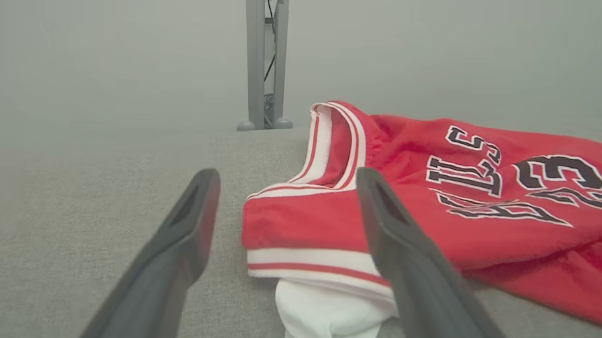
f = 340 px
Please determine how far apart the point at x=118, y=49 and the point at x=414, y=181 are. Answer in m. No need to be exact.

0.52m.

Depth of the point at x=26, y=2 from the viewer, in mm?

480mm.

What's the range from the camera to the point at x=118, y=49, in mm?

548mm.

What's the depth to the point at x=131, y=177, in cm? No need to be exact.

30cm.

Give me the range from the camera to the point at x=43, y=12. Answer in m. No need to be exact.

0.49m.

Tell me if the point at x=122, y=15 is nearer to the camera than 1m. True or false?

True.

